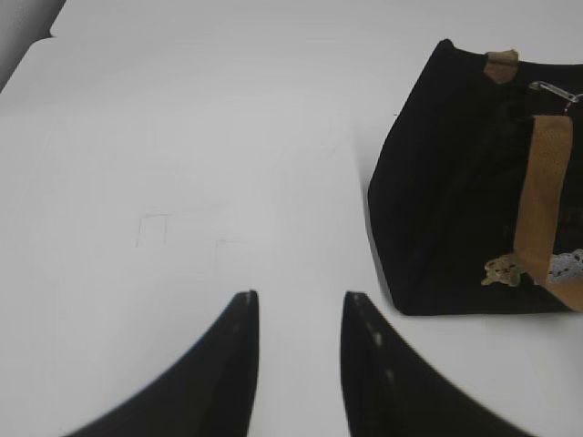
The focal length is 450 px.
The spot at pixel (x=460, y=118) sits 23.7cm from the camera.
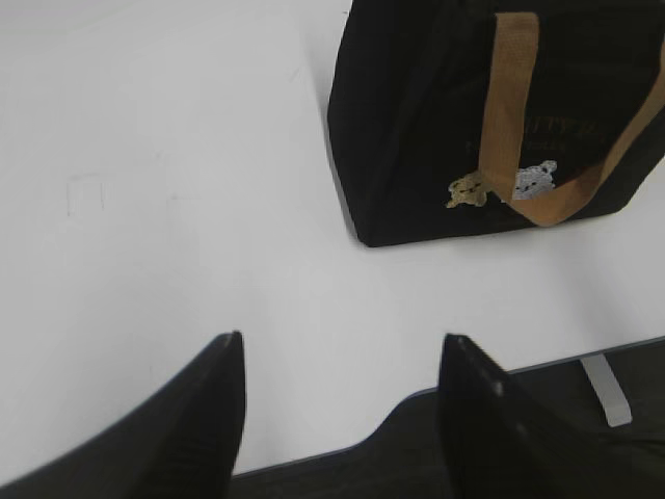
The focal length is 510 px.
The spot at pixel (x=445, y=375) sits 11.3cm from the camera.
